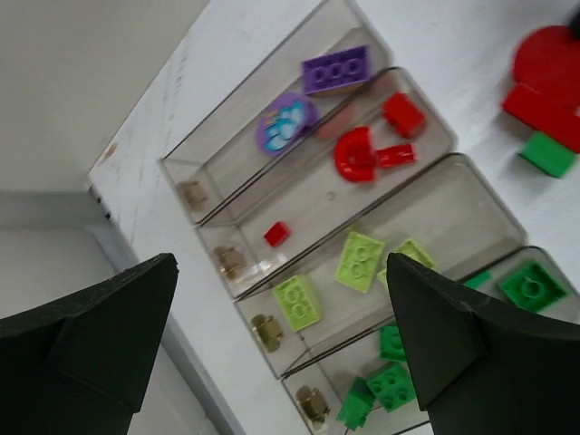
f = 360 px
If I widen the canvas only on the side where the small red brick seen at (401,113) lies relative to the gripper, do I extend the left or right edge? right
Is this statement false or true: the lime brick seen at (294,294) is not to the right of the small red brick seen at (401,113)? true
